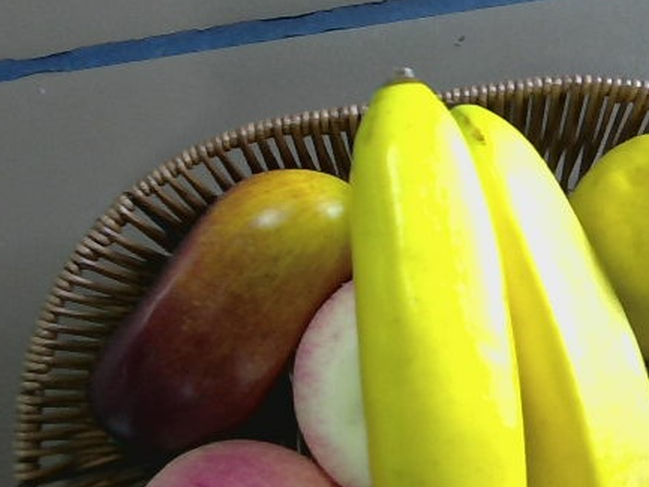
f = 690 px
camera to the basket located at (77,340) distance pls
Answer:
27 cm.
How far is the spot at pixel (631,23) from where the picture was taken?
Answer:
28 cm.
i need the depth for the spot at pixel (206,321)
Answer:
23 cm.
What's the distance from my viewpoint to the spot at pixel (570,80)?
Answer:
24 cm.
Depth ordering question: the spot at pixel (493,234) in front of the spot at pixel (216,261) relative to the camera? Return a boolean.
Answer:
True
